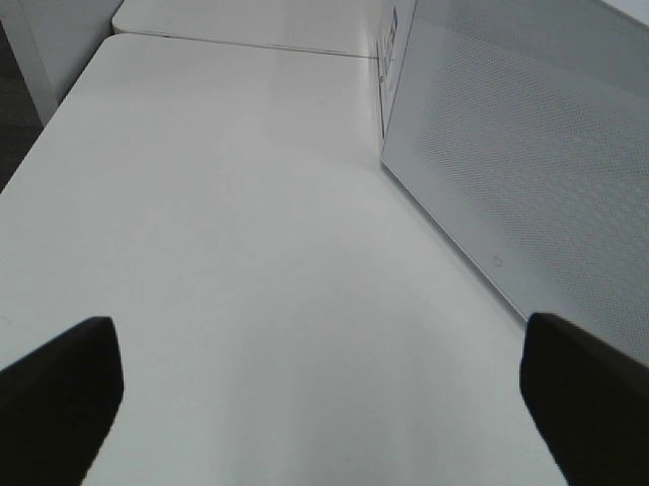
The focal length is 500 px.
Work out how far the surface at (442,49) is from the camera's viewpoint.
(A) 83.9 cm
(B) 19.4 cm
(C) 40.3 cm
(C)
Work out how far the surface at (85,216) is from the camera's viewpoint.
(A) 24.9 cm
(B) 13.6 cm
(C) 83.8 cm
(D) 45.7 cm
(D)
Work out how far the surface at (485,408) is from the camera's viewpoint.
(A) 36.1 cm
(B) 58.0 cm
(A)
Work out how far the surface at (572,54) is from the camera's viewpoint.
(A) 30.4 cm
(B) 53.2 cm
(A)
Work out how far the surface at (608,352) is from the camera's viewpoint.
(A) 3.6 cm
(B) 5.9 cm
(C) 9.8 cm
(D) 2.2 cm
(C)
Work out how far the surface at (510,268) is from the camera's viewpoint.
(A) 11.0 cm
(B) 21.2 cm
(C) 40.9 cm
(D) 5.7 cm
(C)
